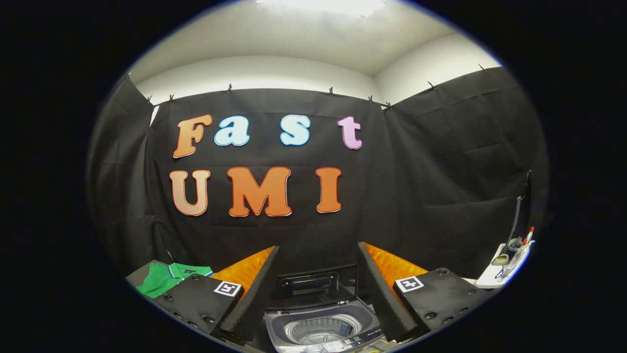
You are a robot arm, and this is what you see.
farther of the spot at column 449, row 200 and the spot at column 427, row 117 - The spot at column 427, row 117
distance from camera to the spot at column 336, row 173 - 107.2 centimeters
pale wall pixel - column 254, row 73
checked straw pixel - Not in frame
